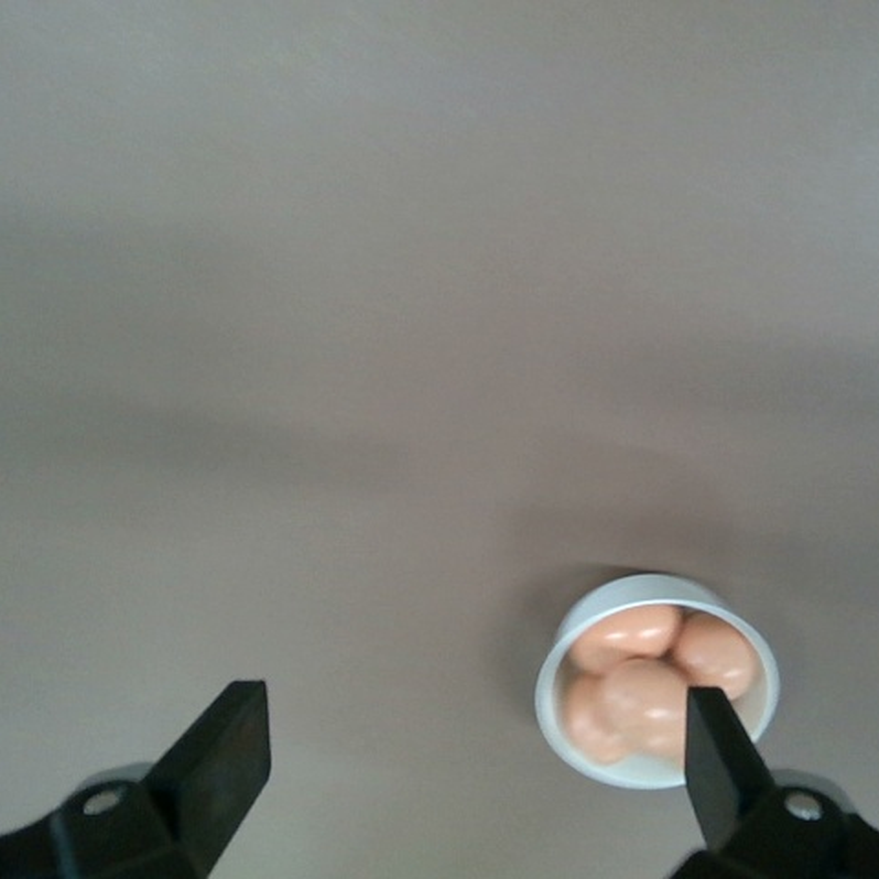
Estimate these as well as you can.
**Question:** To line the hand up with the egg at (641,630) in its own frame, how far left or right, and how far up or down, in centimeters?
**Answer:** right: 6.8, down: 5.5

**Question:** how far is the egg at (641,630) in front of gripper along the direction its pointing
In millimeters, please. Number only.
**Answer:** 180

